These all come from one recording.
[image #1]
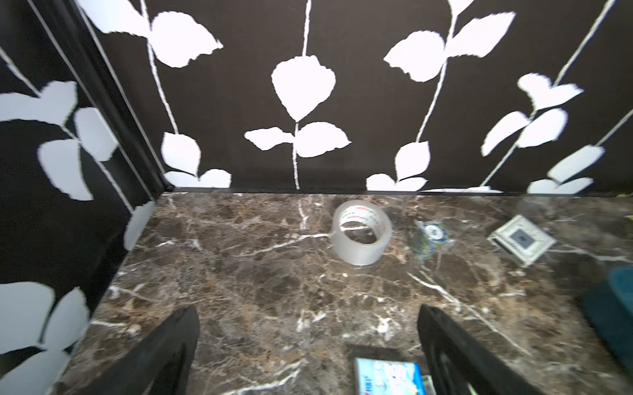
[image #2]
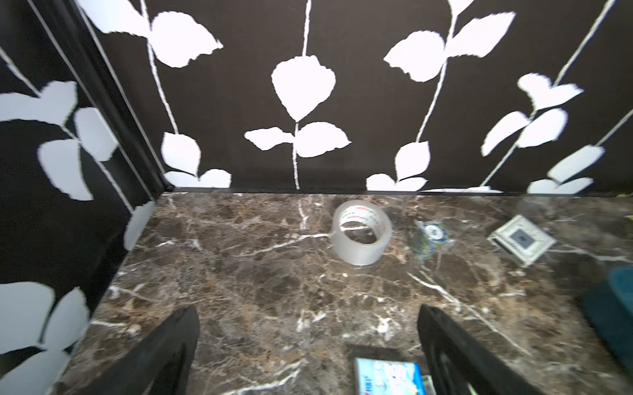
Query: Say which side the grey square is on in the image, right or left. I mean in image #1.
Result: Right
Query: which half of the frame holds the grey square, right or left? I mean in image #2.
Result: Right
